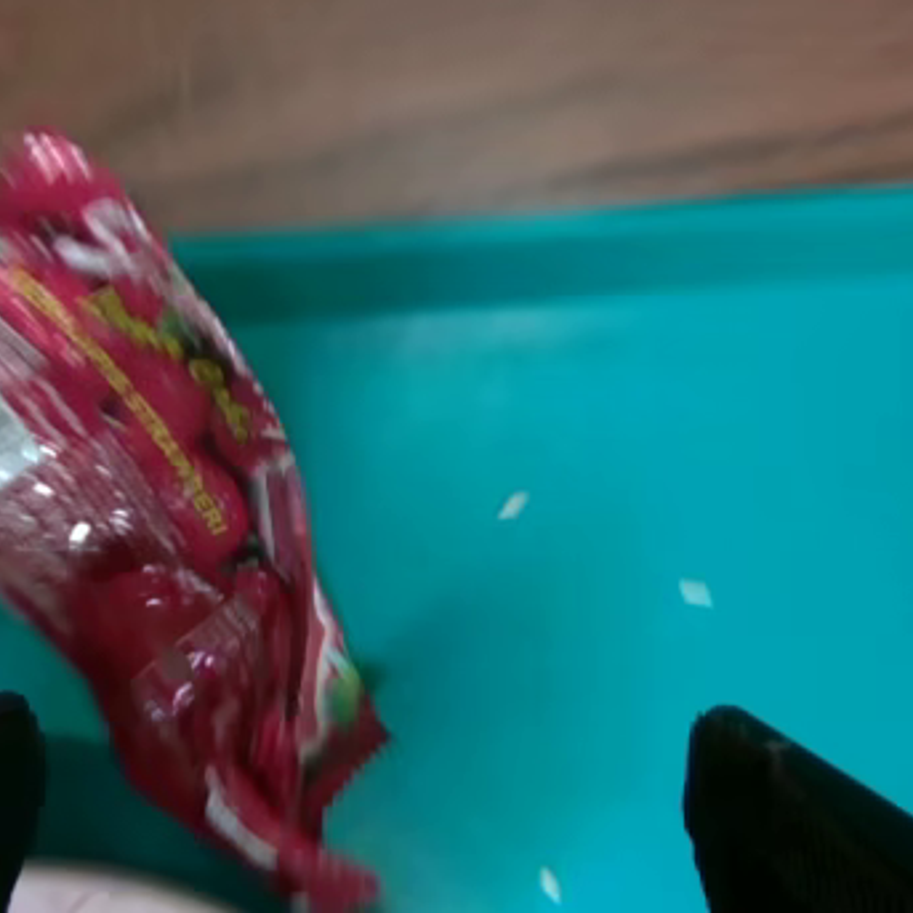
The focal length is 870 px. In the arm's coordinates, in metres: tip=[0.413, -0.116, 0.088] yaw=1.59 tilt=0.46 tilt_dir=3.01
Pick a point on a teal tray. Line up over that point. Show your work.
Teal tray: pixel (839, 405)
Where the gripper would land: (335, 614)
Gap right in the image ≈ 0.110 m
Gap up in the image ≈ 0.042 m
Image right, in the arm's axes = (cos(yaw), sin(yaw)) = (cos(1.59), sin(1.59)) = (-0.019, 1.000)
Image up, in the arm's axes = (-sin(yaw), cos(yaw)) = (-1.000, -0.019)
Move = gap right × image right + gap up × image up = 0.110 × (-0.019, 1.000) + 0.042 × (-1.000, -0.019) = (-0.044, 0.109) m
Target = tip + move = (0.413, -0.116) + (-0.044, 0.109) = (0.369, -0.007) m
Length of the move = √((-0.044)² + 0.109²) = 0.118 m
Lined up to begin with (within 0.02 m)? 0.118 ≥ 0.02, so no
